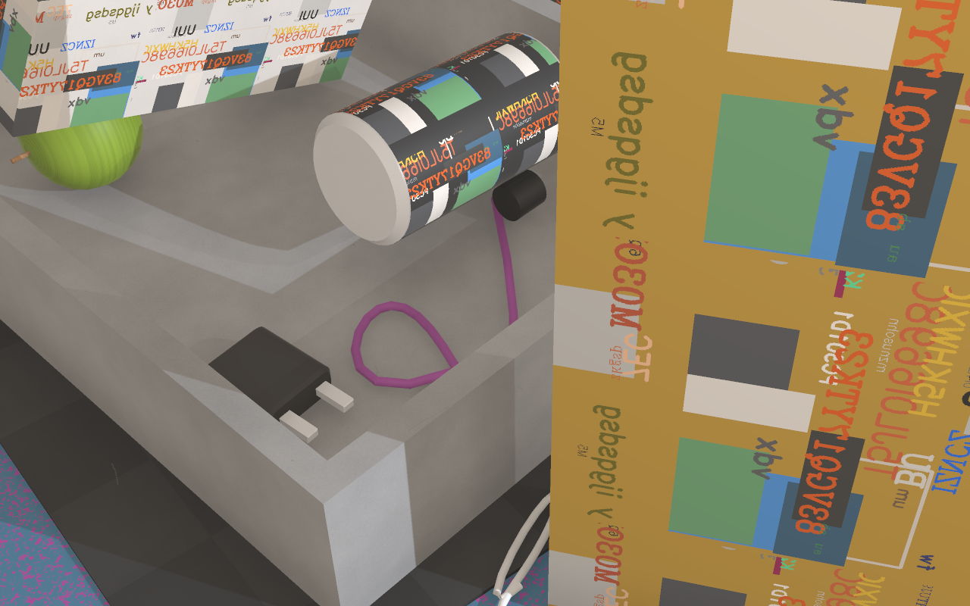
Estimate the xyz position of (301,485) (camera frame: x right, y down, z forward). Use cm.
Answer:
(-6.4, 6.3, 45.4)

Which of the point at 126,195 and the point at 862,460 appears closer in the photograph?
the point at 862,460

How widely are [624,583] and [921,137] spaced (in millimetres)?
219

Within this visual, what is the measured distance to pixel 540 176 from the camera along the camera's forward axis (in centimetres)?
69.5

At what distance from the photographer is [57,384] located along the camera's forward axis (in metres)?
0.60

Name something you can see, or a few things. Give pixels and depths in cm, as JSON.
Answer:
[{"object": "can", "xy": [439, 138], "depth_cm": 59.4}]

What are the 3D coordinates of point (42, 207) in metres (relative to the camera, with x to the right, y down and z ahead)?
(-0.231, -0.050, 0.685)

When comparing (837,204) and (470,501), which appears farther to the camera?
(470,501)

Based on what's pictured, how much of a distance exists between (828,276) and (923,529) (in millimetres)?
109

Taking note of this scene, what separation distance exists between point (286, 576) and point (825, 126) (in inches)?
11.52

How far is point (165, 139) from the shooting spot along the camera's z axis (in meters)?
0.73

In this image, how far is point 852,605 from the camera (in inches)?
17.86

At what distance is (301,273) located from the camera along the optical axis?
64.3cm

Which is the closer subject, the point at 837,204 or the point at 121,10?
the point at 837,204

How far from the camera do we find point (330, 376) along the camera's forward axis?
57.7 cm

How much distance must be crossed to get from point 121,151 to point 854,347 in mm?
422

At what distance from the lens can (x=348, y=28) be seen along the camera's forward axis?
2.375 ft

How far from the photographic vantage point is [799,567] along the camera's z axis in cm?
44.7
